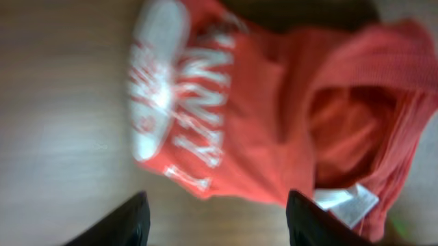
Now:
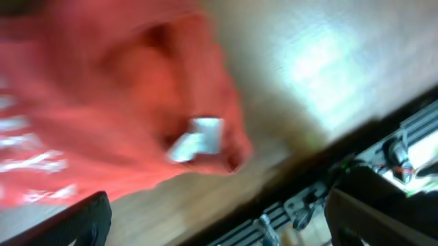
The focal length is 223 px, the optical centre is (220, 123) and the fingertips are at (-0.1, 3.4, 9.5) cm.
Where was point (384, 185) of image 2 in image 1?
out of view
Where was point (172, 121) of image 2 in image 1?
[331, 172]
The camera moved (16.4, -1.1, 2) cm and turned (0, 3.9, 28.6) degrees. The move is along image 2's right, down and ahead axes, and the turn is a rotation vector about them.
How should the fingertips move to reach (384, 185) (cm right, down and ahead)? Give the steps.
Match in image 1: out of view, so can't triangulate
Depth by eye: about 26.5 cm
Right of the camera: about 19.9 cm
Down from the camera: about 7.5 cm
From the fingertips = (right, down, depth) - fingertips = (19.9, 7.5, 26.5) - (-0.1, 3.4, 9.5) = (20.0, 4.1, 17.0) cm
Between the fingers? no
